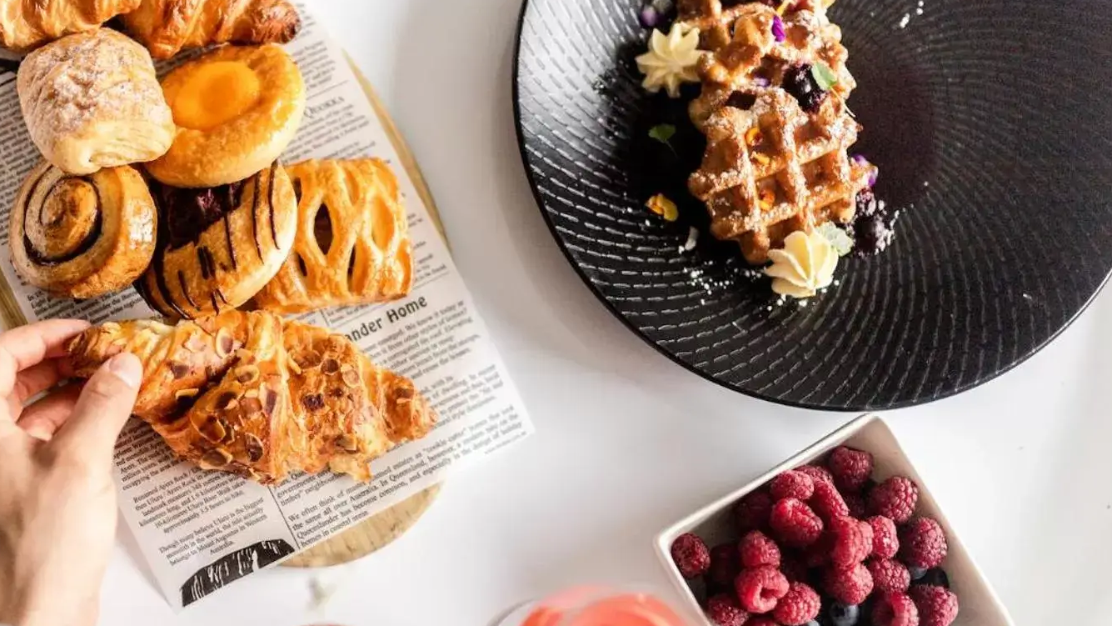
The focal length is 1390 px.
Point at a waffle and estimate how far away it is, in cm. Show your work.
Location: (777, 170)
Opposite edges: (708, 205), (857, 130)
Size in pixels = √((857 - 708)² + (205 - 130)²) = 167 px
Real size ≈ 7.2 cm
Distance = focal length · real size / size in pixels = 1390 · 7.2 / 167 = 59.9 cm
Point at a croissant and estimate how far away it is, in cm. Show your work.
Location: (261, 393)
Opposite edges: (68, 352), (430, 428)
Size in pixels = √((430 - 68)² + (428 - 352)²) = 370 px
Real size ≈ 15.5 cm
Distance = focal length · real size / size in pixels = 1390 · 15.5 / 370 = 58.2 cm
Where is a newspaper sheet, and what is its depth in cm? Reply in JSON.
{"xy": [400, 333], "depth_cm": 62.3}
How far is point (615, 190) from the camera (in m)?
0.604
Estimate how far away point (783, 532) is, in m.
0.585
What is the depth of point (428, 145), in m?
0.628
